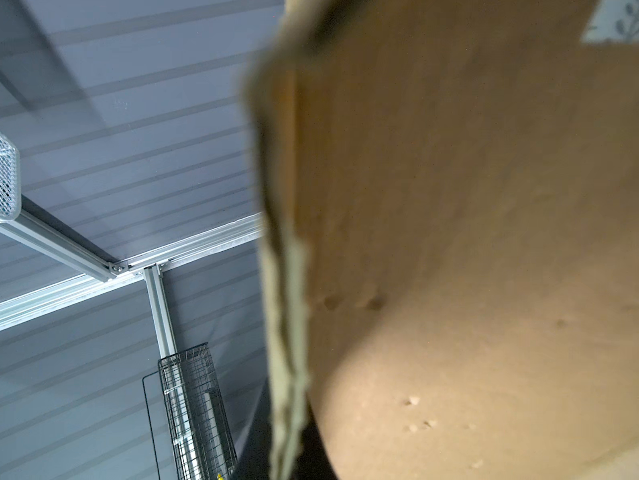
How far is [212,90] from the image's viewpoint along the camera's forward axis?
349mm

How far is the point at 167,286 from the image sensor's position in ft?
2.063

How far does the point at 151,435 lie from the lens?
0.521 metres

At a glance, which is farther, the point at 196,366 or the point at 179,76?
the point at 196,366

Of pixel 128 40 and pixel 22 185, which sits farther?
pixel 22 185

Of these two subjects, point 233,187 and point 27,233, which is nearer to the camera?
point 27,233

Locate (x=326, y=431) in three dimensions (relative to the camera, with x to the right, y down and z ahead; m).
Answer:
(0.002, 0.087, 0.134)

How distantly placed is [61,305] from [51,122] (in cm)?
48.2

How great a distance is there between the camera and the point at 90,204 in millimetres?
406

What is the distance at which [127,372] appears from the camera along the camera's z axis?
54.8 centimetres

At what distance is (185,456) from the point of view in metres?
0.512

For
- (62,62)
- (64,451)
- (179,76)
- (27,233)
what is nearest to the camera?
(62,62)

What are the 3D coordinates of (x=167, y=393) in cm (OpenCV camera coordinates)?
(-32.1, 30.2, 53.7)

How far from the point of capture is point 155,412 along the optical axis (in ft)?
1.758

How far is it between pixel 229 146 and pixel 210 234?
28.8cm

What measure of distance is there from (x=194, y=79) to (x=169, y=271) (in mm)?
469

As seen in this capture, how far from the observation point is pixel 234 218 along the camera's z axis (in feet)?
2.215

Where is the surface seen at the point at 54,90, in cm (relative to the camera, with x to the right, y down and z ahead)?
(-28.6, -15.1, 25.3)

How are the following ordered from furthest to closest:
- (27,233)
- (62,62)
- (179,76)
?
1. (27,233)
2. (179,76)
3. (62,62)

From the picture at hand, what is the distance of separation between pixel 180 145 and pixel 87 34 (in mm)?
173

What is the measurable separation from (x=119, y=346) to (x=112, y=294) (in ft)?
0.379

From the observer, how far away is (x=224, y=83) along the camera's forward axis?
1.143 feet

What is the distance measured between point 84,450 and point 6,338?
295mm
